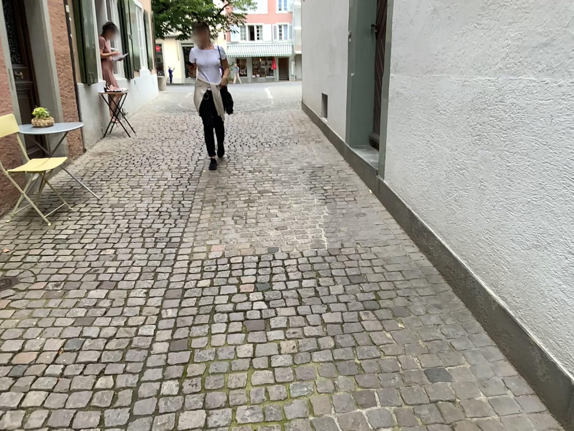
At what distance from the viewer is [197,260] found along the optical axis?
3.28m

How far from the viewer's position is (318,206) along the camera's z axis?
4.30m

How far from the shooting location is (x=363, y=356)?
2191 millimetres

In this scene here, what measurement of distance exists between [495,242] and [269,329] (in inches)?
46.0

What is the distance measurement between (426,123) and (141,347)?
2.14 m

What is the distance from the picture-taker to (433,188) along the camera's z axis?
9.69 feet

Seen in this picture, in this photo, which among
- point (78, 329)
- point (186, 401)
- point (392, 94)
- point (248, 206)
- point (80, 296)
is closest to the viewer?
point (186, 401)

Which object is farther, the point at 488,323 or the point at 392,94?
the point at 392,94

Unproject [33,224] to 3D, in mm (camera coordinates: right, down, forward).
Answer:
(-1984, 70, 3809)

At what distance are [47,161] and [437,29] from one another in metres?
3.05

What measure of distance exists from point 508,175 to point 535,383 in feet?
2.81

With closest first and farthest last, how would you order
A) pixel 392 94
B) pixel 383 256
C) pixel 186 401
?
pixel 186 401 < pixel 383 256 < pixel 392 94

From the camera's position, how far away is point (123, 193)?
4.73 m

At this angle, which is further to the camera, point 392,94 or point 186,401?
point 392,94

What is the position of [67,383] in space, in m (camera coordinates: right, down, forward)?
(-0.94, 0.73, 2.08)

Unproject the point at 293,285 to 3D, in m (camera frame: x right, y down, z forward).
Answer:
(0.07, 0.42, 2.88)

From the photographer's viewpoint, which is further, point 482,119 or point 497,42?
point 482,119

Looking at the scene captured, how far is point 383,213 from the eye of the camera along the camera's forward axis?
4.05m

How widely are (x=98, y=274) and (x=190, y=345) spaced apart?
1075mm

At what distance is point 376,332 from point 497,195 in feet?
2.85

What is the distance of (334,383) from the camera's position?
6.65 ft

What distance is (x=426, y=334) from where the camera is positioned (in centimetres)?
233

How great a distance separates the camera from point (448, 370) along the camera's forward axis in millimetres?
2057
